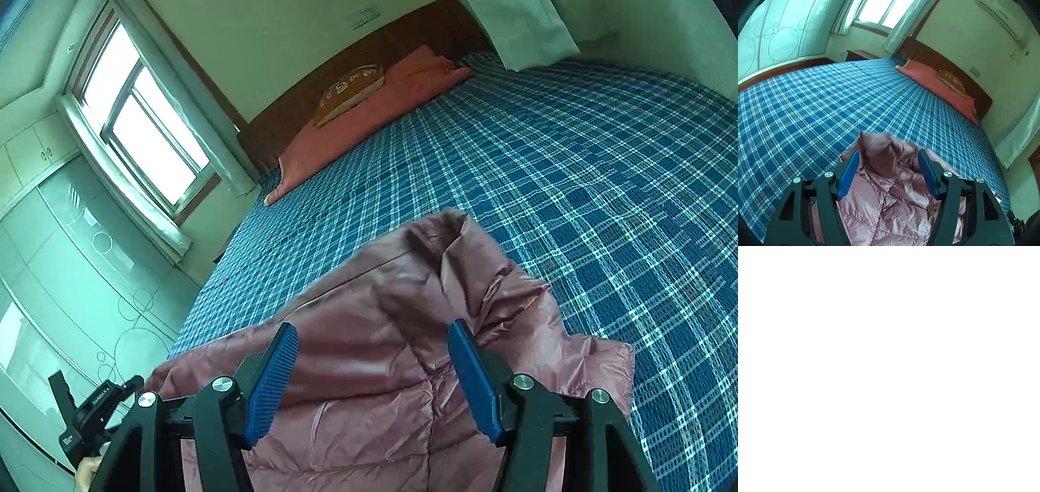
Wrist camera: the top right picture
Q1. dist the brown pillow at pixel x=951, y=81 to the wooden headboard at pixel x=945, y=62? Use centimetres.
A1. about 42.3 cm

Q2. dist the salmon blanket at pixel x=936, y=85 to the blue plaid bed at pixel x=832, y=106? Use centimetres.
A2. about 95.6 cm

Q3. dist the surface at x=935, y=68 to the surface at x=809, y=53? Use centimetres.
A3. about 197.7 cm

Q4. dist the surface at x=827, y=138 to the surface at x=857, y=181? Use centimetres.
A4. about 11.1 cm

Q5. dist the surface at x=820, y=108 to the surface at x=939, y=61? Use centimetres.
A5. about 144.0 cm

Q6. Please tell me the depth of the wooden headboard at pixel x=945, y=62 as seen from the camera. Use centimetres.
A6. about 119.5 cm

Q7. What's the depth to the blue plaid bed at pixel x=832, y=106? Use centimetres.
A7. about 30.0 cm

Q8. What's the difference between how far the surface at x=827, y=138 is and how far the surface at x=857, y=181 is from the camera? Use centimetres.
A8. about 4.2 cm

